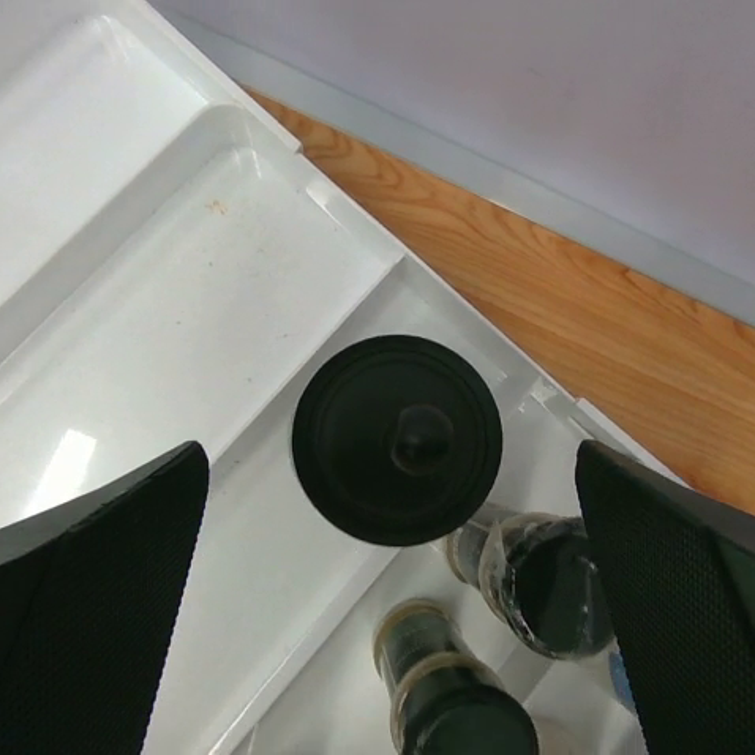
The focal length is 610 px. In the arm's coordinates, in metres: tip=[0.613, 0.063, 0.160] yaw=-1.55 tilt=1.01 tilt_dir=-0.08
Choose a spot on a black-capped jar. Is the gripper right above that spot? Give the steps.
Black-capped jar: at (452, 706)
Going straight down, the gripper lands at: (393, 456)
Gap right in the picture ≈ 0.022 m
Gap up in the picture ≈ -0.071 m
Picture right, in the arm's axes = (cos(yaw), sin(yaw)) = (cos(-1.55), sin(-1.55)) = (0.021, -1.000)
Picture up, in the arm's axes = (-sin(yaw), cos(yaw)) = (1.000, 0.021)
Move = gap right * picture right + gap up * picture up = 0.022 * (0.021, -1.000) + (-0.071) * (1.000, 0.021) = (-0.071, -0.023) m
New position = tip + move = (0.613, 0.063) + (-0.071, -0.023) = (0.542, 0.040) m
Distance to move = sqrt((-0.071)^2 + (-0.023)^2) = 0.075 m
Lined up (within 0.02 m)? 0.075 >= 0.02, so no
